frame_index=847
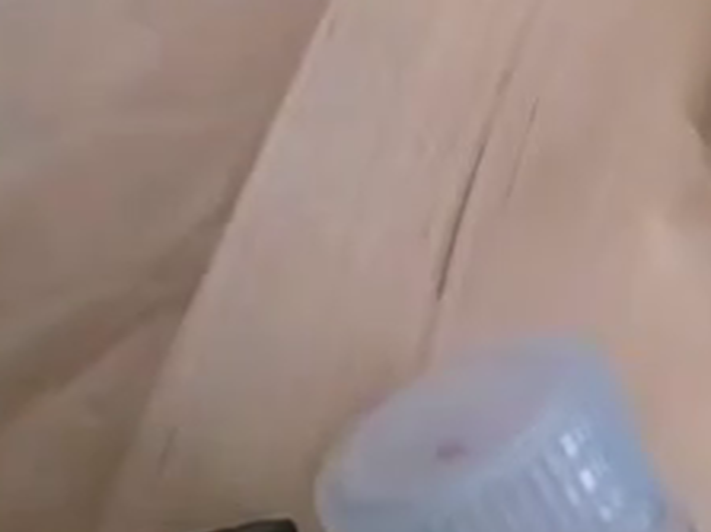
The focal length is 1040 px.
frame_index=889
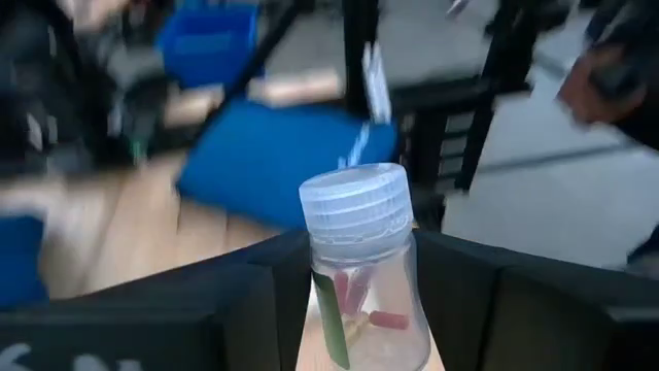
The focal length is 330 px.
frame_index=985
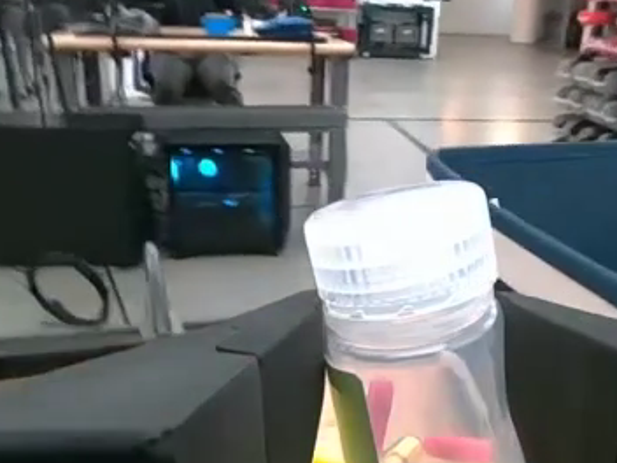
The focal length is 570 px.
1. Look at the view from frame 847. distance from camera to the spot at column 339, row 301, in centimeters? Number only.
10.1
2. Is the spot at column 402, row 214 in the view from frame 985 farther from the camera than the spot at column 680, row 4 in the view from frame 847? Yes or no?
no
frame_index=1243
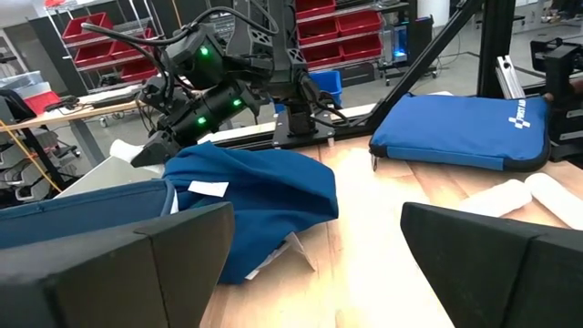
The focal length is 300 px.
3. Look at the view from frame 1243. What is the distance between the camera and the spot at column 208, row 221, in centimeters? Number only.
8.8
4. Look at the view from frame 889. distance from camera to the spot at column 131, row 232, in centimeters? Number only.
36.0
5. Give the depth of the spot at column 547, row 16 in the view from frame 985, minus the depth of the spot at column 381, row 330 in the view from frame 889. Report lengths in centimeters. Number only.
465.5
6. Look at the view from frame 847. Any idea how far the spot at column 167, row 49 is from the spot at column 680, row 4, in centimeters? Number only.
6.8
